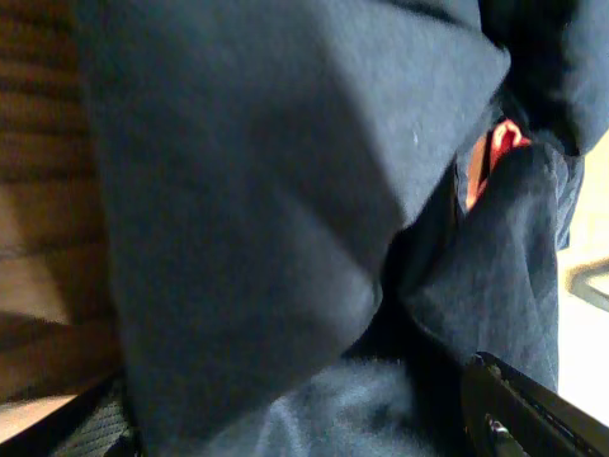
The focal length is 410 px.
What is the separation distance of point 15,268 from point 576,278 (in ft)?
0.88

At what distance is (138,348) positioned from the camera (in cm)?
8.5

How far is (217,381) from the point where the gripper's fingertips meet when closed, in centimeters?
2.1

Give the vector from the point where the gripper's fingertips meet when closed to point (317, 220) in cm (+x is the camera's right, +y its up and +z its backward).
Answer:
(0.2, 3.6, -0.2)

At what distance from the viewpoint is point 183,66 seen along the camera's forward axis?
0.247 ft

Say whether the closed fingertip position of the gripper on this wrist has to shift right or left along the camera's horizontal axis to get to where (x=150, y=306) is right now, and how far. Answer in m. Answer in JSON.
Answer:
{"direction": "left", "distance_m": 0.032}

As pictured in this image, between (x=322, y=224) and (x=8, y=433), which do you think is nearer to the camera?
(x=8, y=433)

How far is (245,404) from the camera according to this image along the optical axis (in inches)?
3.68

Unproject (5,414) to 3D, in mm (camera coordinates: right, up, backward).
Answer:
(-51, -32, -71)

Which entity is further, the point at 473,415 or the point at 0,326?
the point at 473,415

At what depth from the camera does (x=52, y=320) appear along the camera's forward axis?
76mm

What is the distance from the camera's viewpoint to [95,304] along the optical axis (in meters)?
0.08

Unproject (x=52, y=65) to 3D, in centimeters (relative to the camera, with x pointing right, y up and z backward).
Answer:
(-4.3, 2.8, -7.0)

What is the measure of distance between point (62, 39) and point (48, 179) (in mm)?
24

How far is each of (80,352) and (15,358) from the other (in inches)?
0.47

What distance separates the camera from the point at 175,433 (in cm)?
8.8

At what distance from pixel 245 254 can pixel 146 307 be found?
0.074 feet

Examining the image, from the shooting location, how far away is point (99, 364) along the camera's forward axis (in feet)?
0.28

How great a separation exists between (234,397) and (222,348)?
12 mm

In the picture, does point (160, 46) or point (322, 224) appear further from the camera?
point (322, 224)

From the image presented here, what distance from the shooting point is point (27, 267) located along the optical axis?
7.1 cm

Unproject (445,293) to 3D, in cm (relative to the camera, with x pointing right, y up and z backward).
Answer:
(5.0, -2.3, -14.3)

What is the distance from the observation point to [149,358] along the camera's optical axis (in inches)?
3.37

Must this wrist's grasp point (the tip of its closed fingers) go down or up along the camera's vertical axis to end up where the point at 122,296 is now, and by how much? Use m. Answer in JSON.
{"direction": "up", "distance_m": 0.020}
